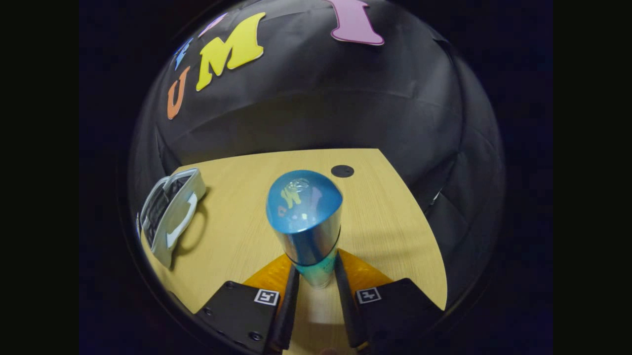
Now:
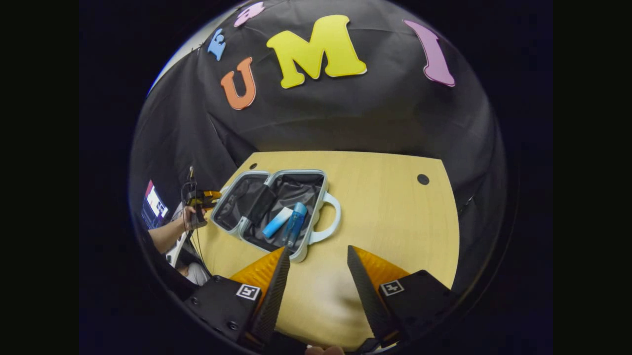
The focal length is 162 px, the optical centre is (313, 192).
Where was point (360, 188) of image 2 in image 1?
[233, 191]
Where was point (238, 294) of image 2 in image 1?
on the gripper
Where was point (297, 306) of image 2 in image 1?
out of view
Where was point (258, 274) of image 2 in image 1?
on the gripper
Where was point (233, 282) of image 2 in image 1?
on the gripper
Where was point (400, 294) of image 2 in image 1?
on the gripper
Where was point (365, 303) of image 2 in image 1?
on the gripper
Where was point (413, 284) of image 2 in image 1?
on the gripper
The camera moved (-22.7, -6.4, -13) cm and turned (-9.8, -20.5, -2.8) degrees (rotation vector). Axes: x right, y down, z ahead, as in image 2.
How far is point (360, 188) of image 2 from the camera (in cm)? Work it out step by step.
In image 1: (233, 191)
Lens distortion: too large to triangulate
Depth ≈ 55.6 cm
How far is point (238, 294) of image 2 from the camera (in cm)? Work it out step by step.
In image 1: it moves with the camera, so can't triangulate
Depth ≈ 6.6 cm
